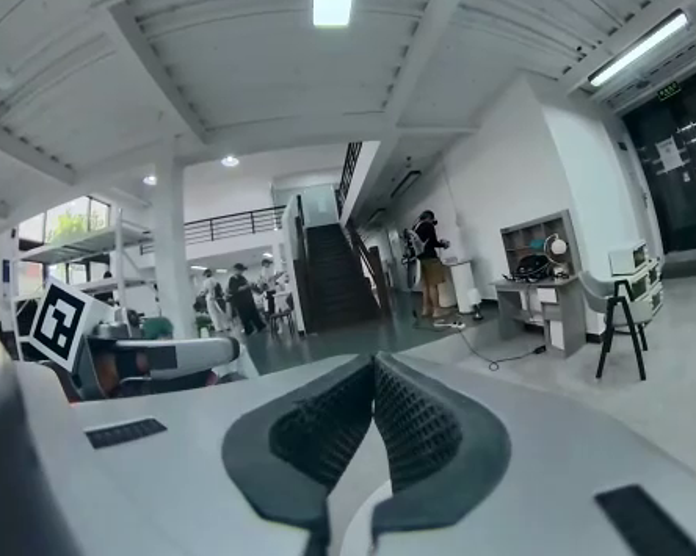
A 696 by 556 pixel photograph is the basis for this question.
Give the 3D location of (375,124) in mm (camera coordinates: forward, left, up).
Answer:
(2448, -304, 1826)

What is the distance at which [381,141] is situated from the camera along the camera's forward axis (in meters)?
2.753

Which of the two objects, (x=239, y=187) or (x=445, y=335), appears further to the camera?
(x=239, y=187)

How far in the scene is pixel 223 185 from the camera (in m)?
5.605

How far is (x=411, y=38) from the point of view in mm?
1367

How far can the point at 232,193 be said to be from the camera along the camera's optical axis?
18.463 ft

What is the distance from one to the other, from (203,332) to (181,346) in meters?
2.512

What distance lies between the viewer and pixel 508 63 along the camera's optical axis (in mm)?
1591

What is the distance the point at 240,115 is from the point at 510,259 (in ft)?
12.022

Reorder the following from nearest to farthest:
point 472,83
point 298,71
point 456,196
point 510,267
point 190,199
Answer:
point 298,71 → point 472,83 → point 510,267 → point 456,196 → point 190,199

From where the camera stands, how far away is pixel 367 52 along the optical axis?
4.985ft

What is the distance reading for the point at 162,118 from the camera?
182.2 centimetres

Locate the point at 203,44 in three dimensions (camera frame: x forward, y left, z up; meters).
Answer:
(1.165, 1.195, 1.728)

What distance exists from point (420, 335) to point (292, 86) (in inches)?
125.66

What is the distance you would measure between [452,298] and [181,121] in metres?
4.410

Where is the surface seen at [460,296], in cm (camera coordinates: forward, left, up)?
(339.5, -168.9, -32.2)

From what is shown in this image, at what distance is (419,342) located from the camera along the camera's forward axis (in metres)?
2.738

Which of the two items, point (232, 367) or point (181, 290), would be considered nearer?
point (232, 367)

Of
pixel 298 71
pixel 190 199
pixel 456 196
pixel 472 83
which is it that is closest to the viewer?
pixel 298 71

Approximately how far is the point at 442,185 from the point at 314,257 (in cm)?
331.0

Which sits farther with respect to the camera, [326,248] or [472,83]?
[326,248]

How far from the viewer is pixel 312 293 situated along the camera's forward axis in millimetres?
5362

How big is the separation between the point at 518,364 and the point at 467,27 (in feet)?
10.720
